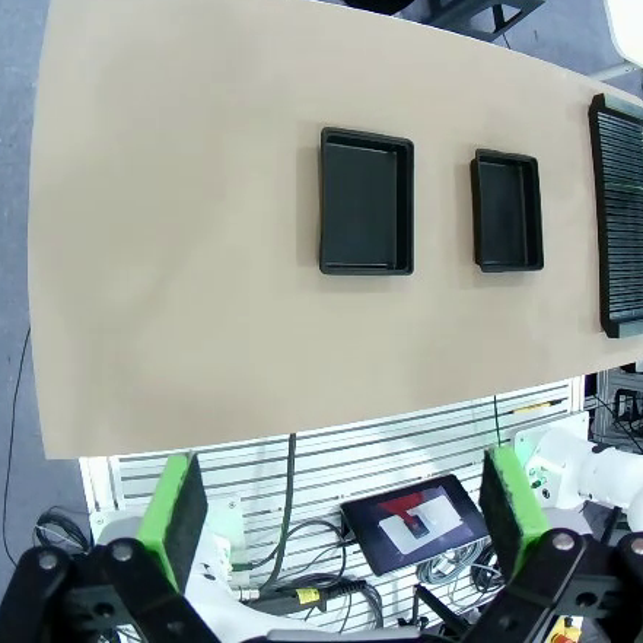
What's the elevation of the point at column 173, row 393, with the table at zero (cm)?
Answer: 0.0
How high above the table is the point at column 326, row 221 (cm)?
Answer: 2.3
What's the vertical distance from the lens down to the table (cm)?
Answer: 62.6
